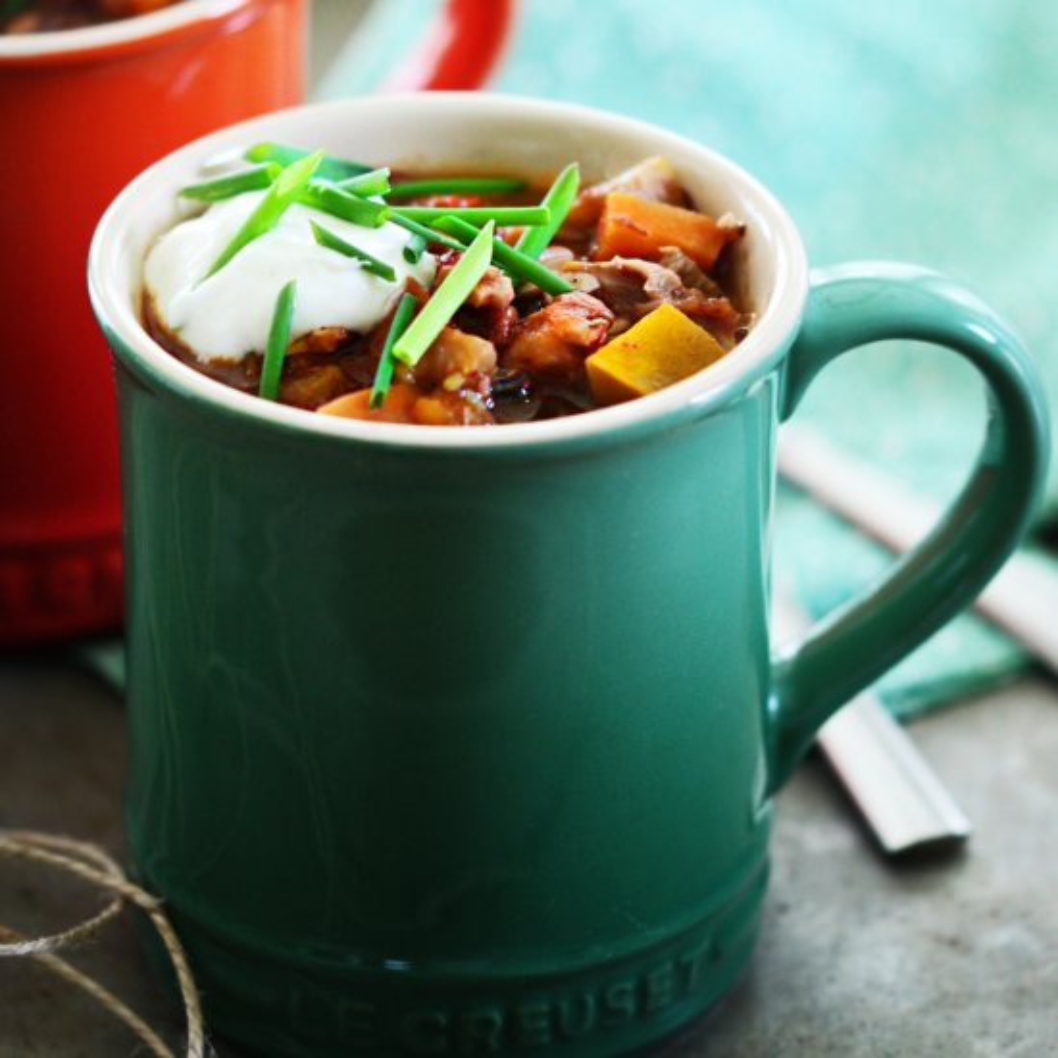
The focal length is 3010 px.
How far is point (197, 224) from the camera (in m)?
0.371
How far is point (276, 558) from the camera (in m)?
0.345
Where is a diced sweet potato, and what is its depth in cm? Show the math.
Pixel: (658, 231)
Opposite edges: (599, 224), (737, 237)
Apparent size = √((737 - 599)² + (237 - 224)²) = 139 px
True size ≈ 1.7 cm
Depth = focal length · true size / apparent size = 3010 · 1.7 / 139 = 36.8 cm
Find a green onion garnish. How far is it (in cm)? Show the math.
Pixel: (479, 214)
Opposite edges: (393, 210), (549, 216)
Apparent size = √((549 - 393)² + (216 - 210)²) = 156 px
True size ≈ 1.9 cm
Depth = focal length · true size / apparent size = 3010 · 1.9 / 156 = 36.7 cm
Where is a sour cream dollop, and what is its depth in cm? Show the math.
Pixel: (268, 272)
Opposite edges: (149, 287), (433, 268)
Apparent size = √((433 - 149)² + (287 - 268)²) = 285 px
True size ≈ 3.4 cm
Depth = focal length · true size / apparent size = 3010 · 3.4 / 285 = 35.9 cm
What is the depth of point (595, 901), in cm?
36.7
